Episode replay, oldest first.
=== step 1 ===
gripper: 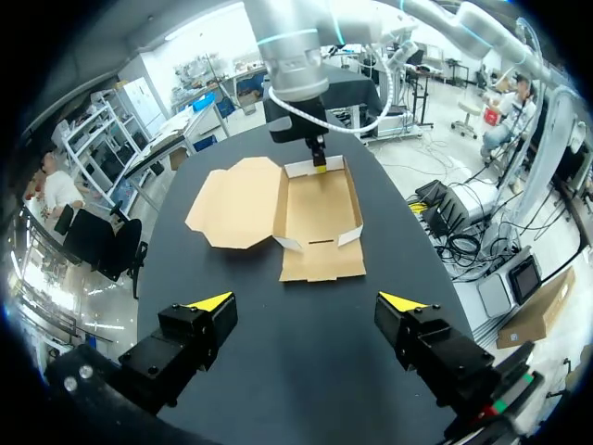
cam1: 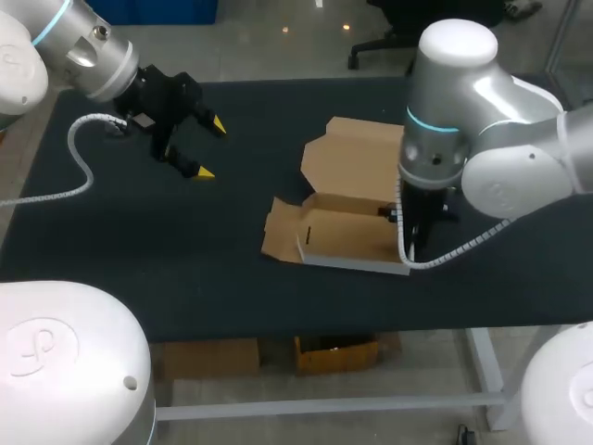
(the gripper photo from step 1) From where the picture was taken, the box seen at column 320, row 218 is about 38.4 cm away.
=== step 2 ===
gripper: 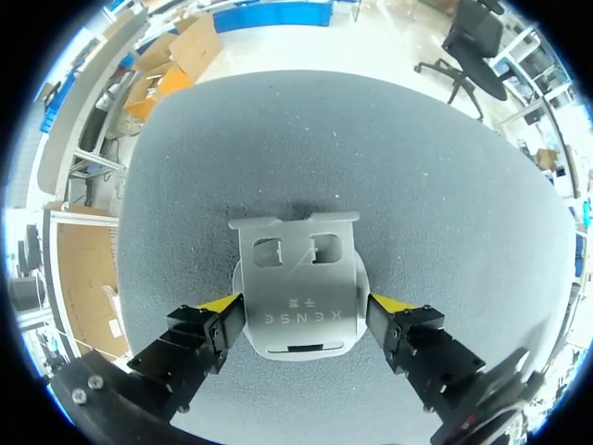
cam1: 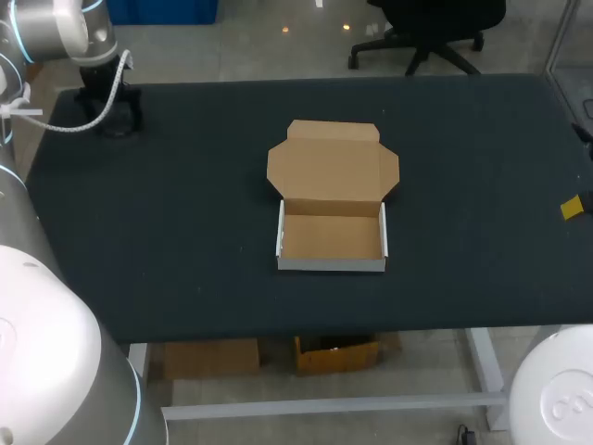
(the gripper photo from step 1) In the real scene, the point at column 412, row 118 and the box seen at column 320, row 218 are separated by 179.1 cm, point to point.
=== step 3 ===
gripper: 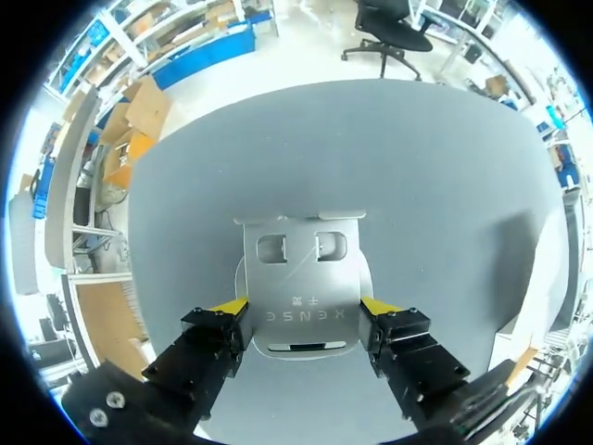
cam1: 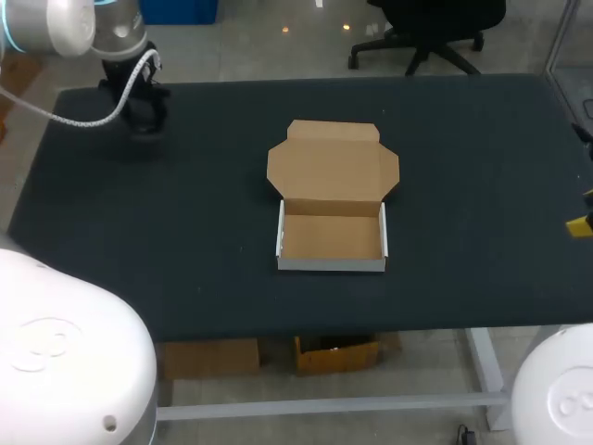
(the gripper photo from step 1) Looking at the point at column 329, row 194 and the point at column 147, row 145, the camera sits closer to the point at column 329, row 194.
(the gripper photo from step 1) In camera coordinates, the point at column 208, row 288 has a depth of 34.6 cm.
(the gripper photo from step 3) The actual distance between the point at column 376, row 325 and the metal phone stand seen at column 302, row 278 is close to 4.5 cm.
